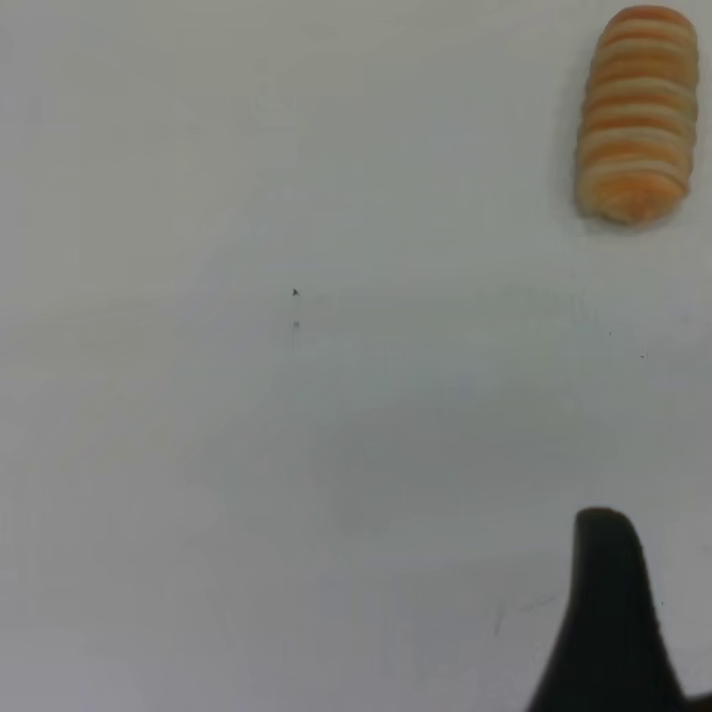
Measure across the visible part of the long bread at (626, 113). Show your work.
Actual size ≈ 6.4 cm
Endpoints: (582, 107), (695, 123)
Size in pixels = √((695 - 582)² + (123 - 107)²) = 114 px
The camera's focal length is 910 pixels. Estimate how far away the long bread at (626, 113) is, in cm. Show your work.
Distance = focal length × actual size / size in pixels = 910 × 6.4 / 114 = 51.1 cm
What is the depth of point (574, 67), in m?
0.573
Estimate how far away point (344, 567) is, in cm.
43.4
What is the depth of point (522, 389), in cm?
47.2
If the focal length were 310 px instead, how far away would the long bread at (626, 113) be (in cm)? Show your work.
Distance = focal length × actual size / size in pixels = 310 × 6.4 / 114 = 17.4 cm
